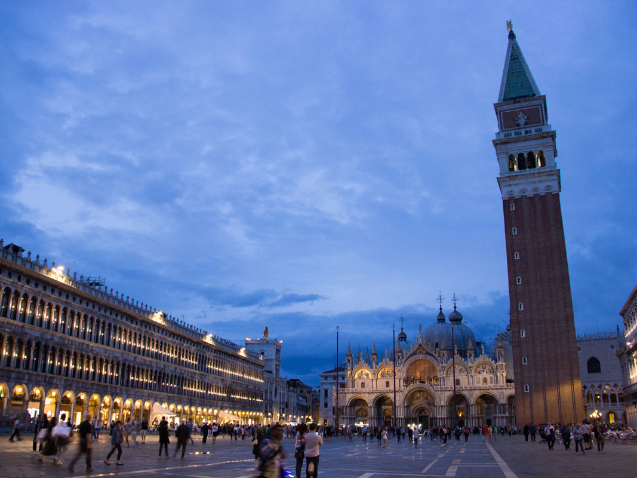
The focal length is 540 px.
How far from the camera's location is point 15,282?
4215 centimetres

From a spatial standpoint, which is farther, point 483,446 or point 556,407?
point 556,407

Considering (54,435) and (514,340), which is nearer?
(54,435)

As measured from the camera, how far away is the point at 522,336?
64389mm

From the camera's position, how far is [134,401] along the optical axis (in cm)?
5926

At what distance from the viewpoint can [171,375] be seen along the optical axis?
224ft

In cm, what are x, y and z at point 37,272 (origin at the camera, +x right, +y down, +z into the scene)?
(-2314, 278, 4417)

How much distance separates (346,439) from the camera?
60.0 m

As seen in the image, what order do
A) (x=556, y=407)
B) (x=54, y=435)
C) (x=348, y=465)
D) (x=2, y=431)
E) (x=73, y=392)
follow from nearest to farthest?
(x=54, y=435) → (x=348, y=465) → (x=2, y=431) → (x=73, y=392) → (x=556, y=407)

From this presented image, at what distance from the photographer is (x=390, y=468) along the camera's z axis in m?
20.4

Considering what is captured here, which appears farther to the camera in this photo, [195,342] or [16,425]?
[195,342]

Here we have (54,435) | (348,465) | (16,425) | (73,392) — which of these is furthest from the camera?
(73,392)

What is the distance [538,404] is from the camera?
61597 mm

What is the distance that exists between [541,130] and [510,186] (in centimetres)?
895

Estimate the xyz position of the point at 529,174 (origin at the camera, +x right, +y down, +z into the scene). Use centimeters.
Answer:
(2665, -820, 6960)

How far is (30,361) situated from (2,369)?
10.9 ft

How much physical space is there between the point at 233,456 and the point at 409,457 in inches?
350

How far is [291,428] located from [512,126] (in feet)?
163

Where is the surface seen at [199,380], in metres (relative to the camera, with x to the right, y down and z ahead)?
(-16.86, 19.92, 76.24)

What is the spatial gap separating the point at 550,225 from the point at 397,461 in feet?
166

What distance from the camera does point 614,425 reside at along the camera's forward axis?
2338 inches

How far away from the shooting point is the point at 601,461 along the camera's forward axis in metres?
22.1

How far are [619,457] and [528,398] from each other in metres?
40.4
